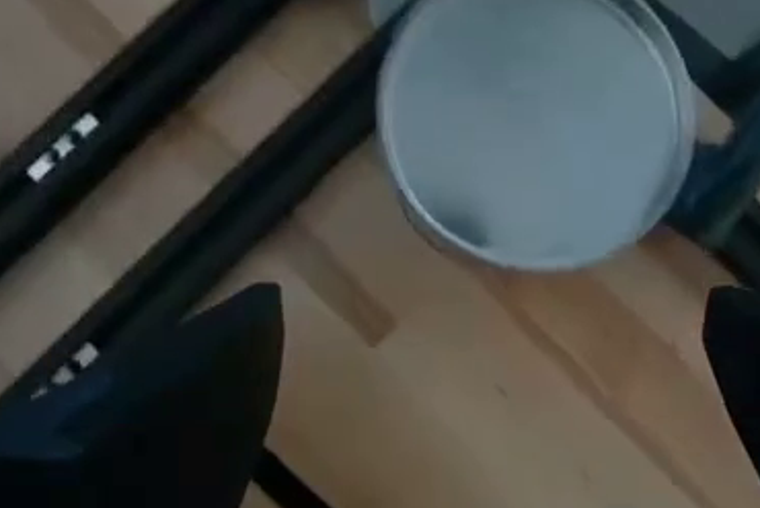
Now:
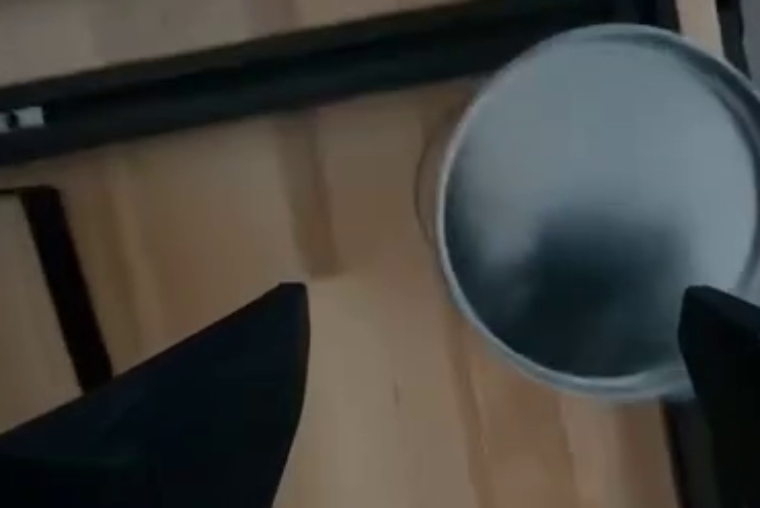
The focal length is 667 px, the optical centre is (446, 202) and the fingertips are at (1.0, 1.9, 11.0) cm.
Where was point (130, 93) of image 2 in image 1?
[148, 289]
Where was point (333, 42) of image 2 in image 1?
[273, 151]
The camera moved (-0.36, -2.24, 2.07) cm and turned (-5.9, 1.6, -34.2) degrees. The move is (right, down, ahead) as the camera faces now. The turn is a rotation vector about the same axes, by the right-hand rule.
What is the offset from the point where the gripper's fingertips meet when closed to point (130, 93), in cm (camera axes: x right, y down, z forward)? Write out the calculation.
Match in image 1: (148, 289)
Lens distortion: small
Corrected for the turn = (148, 289) rotated by (5.9, -1.6, 34.2) degrees = (147, 34)
Disparity in y = 34 − 93 = -59 px
Pixels from centre = 34 − 202 = -168 px
Depth = (focal length × move down − pixels from centre × move ahead) / disparity = (667 × (-2.24) − (-168) × 2.07) / (-59) = (-1494.08 − (-347.76)) / (-59) = -1146.32 / (-59) = 19.4 cm
Right of the camera = (x − centre x) × depth / focal length = (130 − 446) × 19.4 / 667 = -9.2 cm
Down from the camera = (y − centre y) × depth / focal length = (93 − 202) × 19.4 / 667 = -3.2 cm
Offset = (right, down, depth) − fingertips = (-9.2, -3.2, 19.4) − (1.0, 1.9, 11.0) = (-10.2, -5.1, 8.4) cm
Would the fingertips close on that exact spot? no
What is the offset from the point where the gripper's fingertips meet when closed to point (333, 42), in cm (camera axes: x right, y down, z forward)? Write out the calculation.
Match in image 1: (273, 151)
Lens distortion: small
Corrected for the turn = (273, 151) rotated by (5.9, -1.6, 34.2) degrees = (331, -12)
Disparity in y = -12 − 42 = -54 px
Pixels from centre = -12 − 202 = -214 px
Depth = (focal length × move down − pixels from centre × move ahead) / disparity = (667 × (-2.24) − (-214) × 2.07) / (-54) = (-1494.08 − (-442.98)) / (-54) = -1051.1 / (-54) = 19.5 cm
Right of the camera = (x − centre x) × depth / focal length = (333 − 446) × 19.5 / 667 = -3.3 cm
Down from the camera = (y − centre y) × depth / focal length = (42 − 202) × 19.5 / 667 = -4.7 cm
Offset = (right, down, depth) − fingertips = (-3.3, -4.7, 19.5) − (1.0, 1.9, 11.0) = (-4.3, -6.6, 8.5) cm
Would the fingertips close on that exact spot? no
